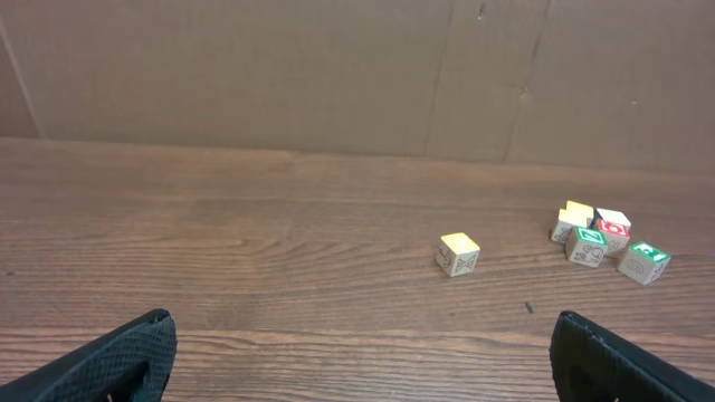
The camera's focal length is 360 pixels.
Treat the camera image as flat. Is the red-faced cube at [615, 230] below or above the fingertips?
Above

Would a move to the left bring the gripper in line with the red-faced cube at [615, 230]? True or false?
False

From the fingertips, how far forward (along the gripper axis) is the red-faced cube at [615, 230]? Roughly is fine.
Roughly 29 centimeters

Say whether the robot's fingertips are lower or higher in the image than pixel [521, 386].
Higher

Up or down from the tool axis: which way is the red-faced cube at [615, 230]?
Down

